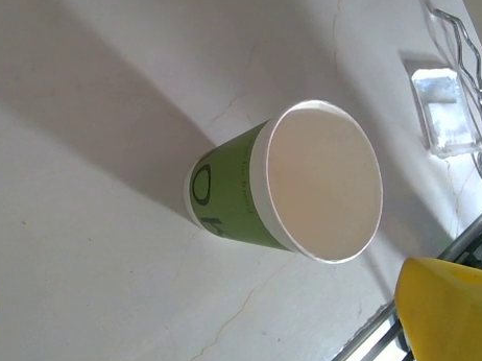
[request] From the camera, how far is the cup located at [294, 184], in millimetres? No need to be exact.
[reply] 274
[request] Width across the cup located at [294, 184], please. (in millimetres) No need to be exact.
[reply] 109
